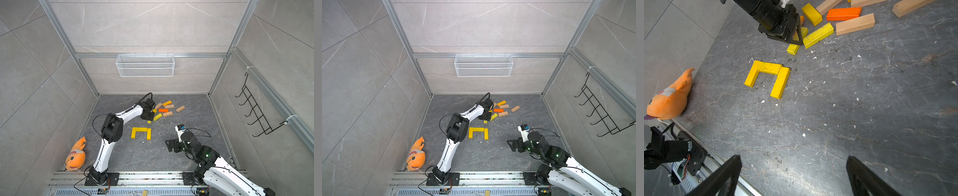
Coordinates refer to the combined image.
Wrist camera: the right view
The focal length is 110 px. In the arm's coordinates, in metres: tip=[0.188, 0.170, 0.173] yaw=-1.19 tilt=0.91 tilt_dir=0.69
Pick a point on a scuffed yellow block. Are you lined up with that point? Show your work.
Scuffed yellow block: at (793, 48)
Spot straight below the gripper: (823, 152)
Offset right in the image: about -0.064 m
Offset up in the image: about 0.276 m
Image right, in the arm's axes = (cos(yaw), sin(yaw)) = (cos(-1.19), sin(-1.19)) = (0.372, -0.928)
Image up, in the arm's axes = (-sin(yaw), cos(yaw)) = (0.928, 0.372)
Move = offset right * image right + offset up * image up = -0.064 * (0.372, -0.928) + 0.276 * (0.928, 0.372) = (0.232, 0.162) m
New position = tip + move = (0.188, 0.170) + (0.232, 0.162) = (0.420, 0.332) m
Distance to move = sqrt(0.232^2 + 0.162^2) = 0.283 m
Lined up (within 0.02 m)? 0.283 >= 0.02, so no
